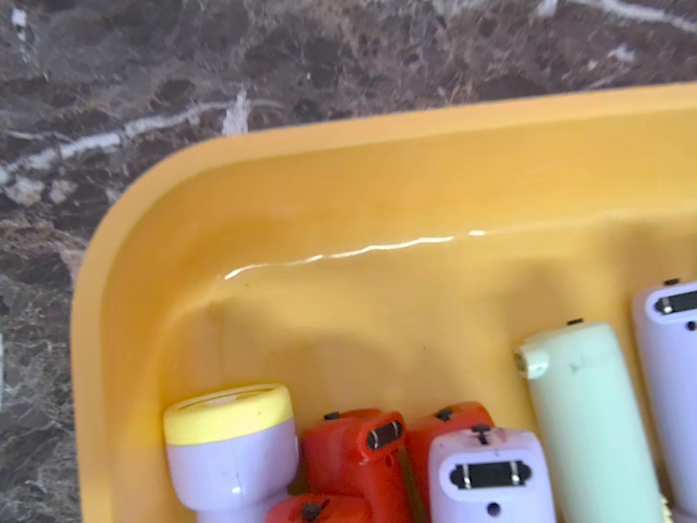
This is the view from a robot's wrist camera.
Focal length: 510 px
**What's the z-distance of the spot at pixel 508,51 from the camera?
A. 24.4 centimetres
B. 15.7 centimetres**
A.

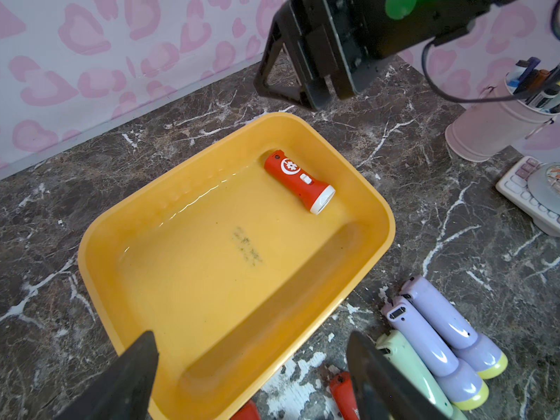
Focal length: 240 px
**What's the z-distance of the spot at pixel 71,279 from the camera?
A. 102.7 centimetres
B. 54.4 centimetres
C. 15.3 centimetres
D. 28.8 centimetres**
D.

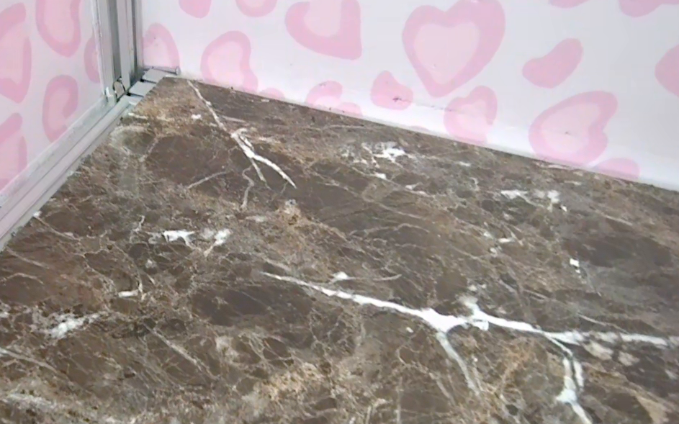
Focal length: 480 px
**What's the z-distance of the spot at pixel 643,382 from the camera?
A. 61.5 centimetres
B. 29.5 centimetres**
B.

